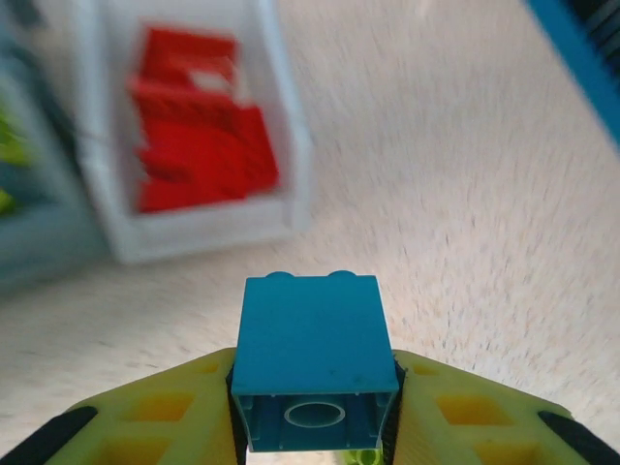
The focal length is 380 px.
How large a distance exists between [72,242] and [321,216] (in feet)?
0.55

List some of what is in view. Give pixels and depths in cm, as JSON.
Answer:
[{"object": "white bin", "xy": [203, 237], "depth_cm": 23.5}, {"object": "light blue lego", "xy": [311, 334], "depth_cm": 8.0}]

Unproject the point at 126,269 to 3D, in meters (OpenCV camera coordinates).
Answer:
(-0.124, 0.025, 0.253)

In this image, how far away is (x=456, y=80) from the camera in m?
0.37

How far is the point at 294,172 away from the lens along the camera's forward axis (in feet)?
0.77

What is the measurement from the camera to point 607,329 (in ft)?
1.02

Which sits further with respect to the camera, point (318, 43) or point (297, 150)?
point (318, 43)

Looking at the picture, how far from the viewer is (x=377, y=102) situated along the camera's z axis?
0.34m

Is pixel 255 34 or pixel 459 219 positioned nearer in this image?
pixel 255 34

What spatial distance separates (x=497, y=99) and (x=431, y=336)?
9.90 inches

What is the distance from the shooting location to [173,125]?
0.25m

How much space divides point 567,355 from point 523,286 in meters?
0.06

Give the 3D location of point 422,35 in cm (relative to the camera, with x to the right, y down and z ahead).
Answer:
(11.6, -20.2, 38.4)

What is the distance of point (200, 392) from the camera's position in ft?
0.22

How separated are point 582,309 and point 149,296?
0.34 meters

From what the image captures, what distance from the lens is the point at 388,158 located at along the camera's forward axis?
12.79 inches

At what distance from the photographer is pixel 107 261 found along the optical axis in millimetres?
252
